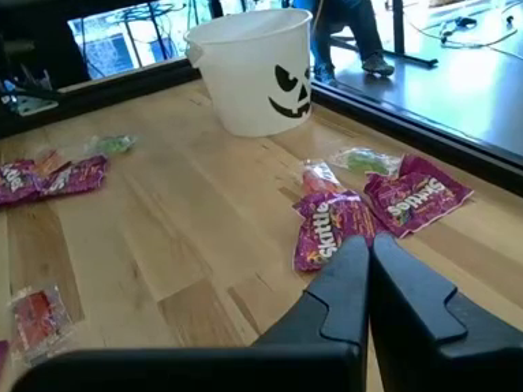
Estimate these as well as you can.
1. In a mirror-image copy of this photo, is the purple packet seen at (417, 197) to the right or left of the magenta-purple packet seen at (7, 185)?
left
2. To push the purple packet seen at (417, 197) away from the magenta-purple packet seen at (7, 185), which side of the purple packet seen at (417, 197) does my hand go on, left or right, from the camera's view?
left
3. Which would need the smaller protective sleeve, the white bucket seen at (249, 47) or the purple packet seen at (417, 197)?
the purple packet
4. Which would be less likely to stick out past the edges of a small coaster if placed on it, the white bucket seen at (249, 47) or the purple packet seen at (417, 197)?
the purple packet
